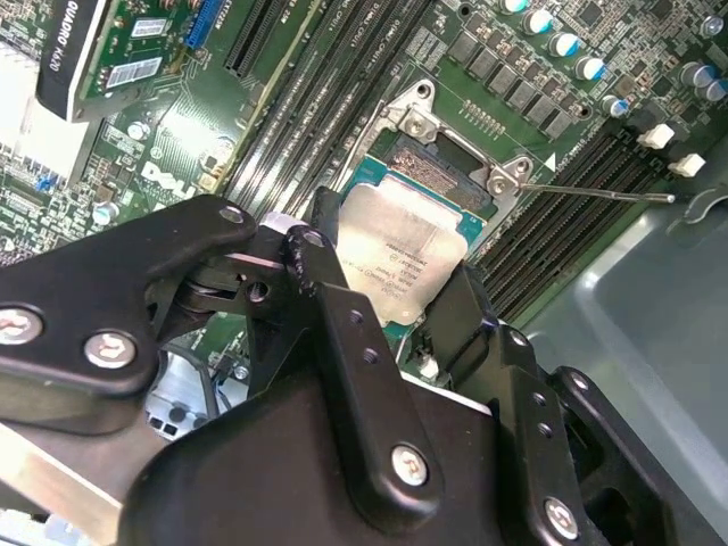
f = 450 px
1. Of the cpu seen at 402,256 and the spot at 520,54, is the latter farther from the camera? Write 1 for yes and 0 for no.
1
2. Report the depth value at the open socket seen at 449,158. (Unit: millimetres)
199 mm.
3. If you measured from the camera, how much farther would the spot at 155,166 be than the spot at 678,443, in millimetres?
55 mm.
